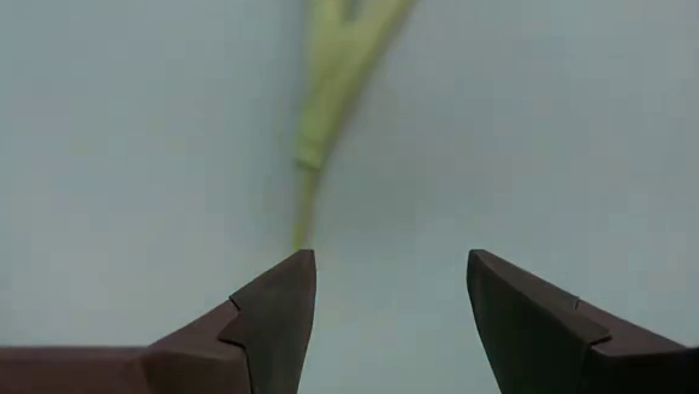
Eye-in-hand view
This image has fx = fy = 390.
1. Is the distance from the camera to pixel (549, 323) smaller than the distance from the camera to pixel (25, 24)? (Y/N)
Y.
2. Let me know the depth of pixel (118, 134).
Pixel (118, 134) sits about 15.8 cm away.
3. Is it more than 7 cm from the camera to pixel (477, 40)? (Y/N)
Y.
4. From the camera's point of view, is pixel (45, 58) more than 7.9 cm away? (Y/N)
Y.
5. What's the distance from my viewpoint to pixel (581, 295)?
Roughly 17.1 cm from the viewpoint.
